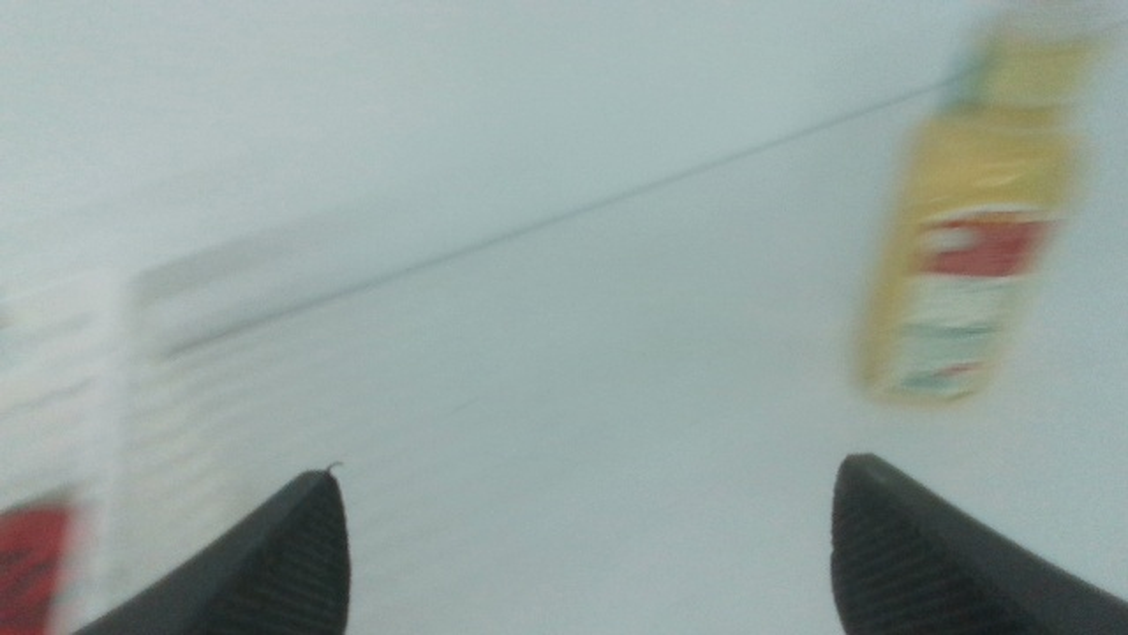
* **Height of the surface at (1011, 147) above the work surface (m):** 0.149
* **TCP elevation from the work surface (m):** 0.242
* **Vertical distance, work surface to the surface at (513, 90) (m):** 0.100
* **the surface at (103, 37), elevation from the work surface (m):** 0.191
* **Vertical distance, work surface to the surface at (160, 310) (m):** 0.026
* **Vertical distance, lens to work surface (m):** 0.349
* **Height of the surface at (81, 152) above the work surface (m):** 0.140
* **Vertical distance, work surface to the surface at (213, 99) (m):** 0.146
